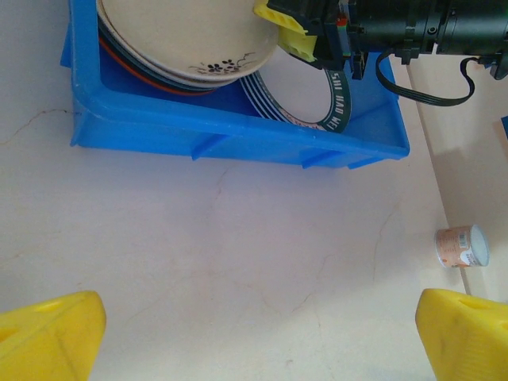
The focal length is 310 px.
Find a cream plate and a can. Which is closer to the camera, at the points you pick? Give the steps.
Cream plate: at (182, 39), depth ≈ 28.0 cm
Can: at (458, 247), depth ≈ 55.2 cm
Comparison: 28.0 < 55.2
Closer: cream plate
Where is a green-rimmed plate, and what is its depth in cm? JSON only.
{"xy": [333, 95], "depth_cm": 42.1}
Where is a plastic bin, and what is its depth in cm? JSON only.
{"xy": [237, 135], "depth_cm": 22.3}
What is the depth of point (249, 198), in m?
0.33
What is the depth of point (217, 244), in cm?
29.3
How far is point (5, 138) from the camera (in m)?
0.21
